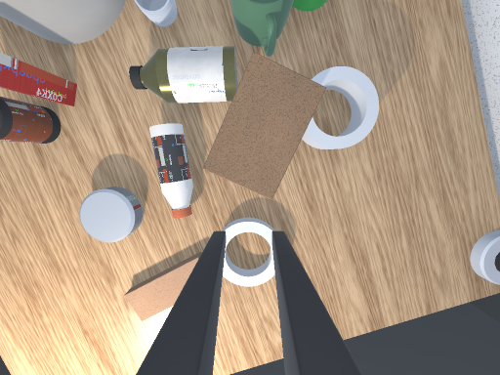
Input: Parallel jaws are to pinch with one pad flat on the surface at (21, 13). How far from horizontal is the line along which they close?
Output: around 2°
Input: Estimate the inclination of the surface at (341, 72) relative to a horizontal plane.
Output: around 0°
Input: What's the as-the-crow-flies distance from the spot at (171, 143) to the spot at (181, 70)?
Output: around 9.5 centimeters
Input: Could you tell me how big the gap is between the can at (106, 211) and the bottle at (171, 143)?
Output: around 5.0 centimeters
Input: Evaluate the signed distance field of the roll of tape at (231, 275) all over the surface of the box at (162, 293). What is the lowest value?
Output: around 1.9 centimeters
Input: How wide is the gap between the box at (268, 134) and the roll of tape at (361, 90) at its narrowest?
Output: around 0.6 centimeters
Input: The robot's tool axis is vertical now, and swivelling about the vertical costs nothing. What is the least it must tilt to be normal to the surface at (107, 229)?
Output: around 0°
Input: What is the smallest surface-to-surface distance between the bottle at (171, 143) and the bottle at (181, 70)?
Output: around 2.9 centimeters
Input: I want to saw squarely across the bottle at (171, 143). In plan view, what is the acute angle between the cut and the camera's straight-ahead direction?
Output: around 82°
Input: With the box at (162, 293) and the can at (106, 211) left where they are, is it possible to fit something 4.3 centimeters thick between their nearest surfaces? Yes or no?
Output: yes
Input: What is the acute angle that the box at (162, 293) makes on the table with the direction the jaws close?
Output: around 28°
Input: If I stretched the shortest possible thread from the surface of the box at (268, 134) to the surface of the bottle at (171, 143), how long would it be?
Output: around 5.1 centimeters
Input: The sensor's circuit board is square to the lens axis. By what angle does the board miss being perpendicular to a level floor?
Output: around 82°
